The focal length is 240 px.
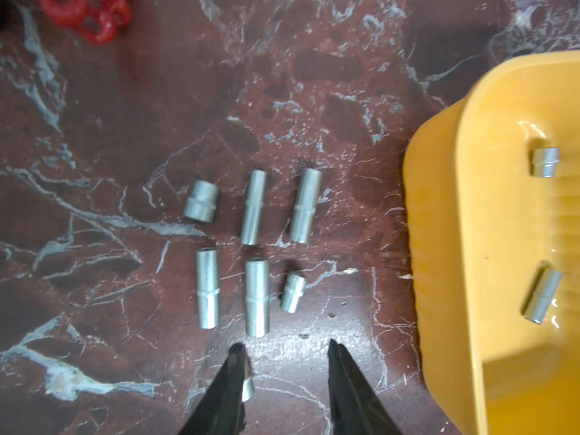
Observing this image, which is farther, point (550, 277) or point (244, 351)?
point (550, 277)

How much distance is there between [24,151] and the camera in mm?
146

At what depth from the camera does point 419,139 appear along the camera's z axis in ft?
0.547

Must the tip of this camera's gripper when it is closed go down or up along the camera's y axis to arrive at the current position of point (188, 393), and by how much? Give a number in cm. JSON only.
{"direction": "down", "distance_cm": 6.5}

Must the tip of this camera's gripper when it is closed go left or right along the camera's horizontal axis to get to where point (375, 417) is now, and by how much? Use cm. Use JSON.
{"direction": "right", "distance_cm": 2.2}

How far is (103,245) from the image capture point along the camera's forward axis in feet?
0.513

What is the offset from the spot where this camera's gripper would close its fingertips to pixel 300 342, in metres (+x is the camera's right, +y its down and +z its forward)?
(0.008, 0.037, 0.088)

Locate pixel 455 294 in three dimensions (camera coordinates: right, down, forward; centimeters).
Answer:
(9.5, 4.1, 14.2)

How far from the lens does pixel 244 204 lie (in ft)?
0.562

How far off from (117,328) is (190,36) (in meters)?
0.187

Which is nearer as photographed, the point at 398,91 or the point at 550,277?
the point at 398,91

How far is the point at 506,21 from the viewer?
0.204 metres

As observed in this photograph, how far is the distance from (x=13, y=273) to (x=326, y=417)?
0.232 metres

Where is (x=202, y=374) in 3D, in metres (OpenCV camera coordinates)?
(-0.061, 0.103, 0.171)

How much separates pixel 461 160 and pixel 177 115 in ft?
0.560

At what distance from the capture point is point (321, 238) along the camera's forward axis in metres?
0.183

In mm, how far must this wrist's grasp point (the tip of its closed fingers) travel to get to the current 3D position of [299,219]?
87

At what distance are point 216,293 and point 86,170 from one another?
0.110m

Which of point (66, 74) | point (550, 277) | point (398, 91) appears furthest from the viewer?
point (550, 277)

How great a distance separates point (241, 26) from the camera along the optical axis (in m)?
0.166

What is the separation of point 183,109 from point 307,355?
187 millimetres

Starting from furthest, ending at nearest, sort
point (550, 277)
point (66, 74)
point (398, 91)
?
1. point (550, 277)
2. point (398, 91)
3. point (66, 74)

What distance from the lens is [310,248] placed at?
18.2 centimetres

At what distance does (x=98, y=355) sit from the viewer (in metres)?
0.159

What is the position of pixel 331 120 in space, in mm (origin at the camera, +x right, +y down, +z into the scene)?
(30, -67, 180)

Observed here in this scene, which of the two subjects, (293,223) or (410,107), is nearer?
(293,223)

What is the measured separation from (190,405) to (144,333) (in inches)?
2.30
